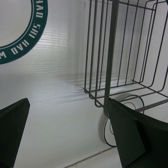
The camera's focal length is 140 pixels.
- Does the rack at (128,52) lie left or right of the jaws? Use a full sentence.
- Compared with the jaws, the rack at (128,52) is off to the right.
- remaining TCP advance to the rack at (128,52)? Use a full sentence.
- The forward offset of the rack at (128,52) from the gripper's fingertips along the tool axis is 218 millimeters.
